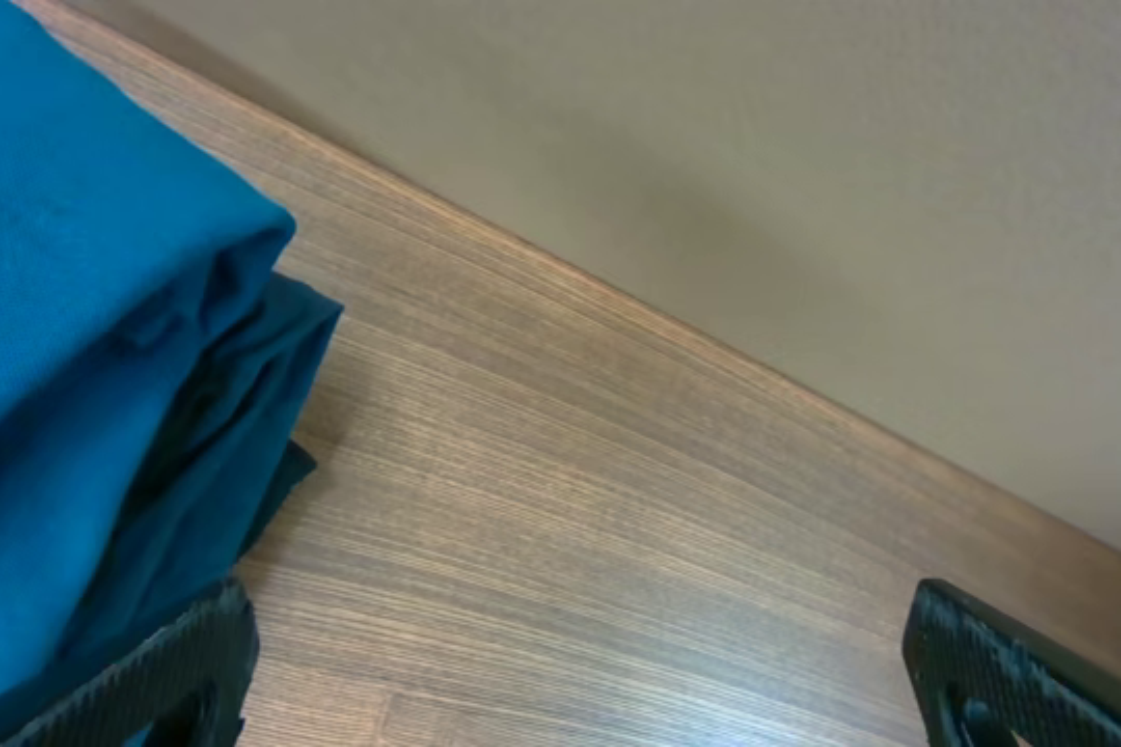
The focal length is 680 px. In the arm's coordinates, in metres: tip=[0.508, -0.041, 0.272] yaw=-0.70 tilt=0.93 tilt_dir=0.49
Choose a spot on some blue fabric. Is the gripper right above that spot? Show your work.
Blue fabric: pixel (46, 312)
Going straight down, the gripper lands at: (323, 633)
Error right in the picture ≈ -0.100 m
Error up in the picture ≈ 0.074 m
Picture right, in the arm's axes = (cos(yaw), sin(yaw)) = (cos(-0.70), sin(-0.70)) = (0.765, -0.644)
Picture up, in the arm's axes = (-sin(yaw), cos(yaw)) = (0.644, 0.765)
Move = error right × picture right + error up × picture up = -0.100 × (0.765, -0.644) + 0.074 × (0.644, 0.765) = (-0.029, 0.121) m
New position = tip + move = (0.508, -0.041) + (-0.029, 0.121) = (0.479, 0.080) m
Distance to move = √((-0.029)² + 0.121²) = 0.124 m
Lined up (within 0.02 m)? 0.124 ≥ 0.02, so no
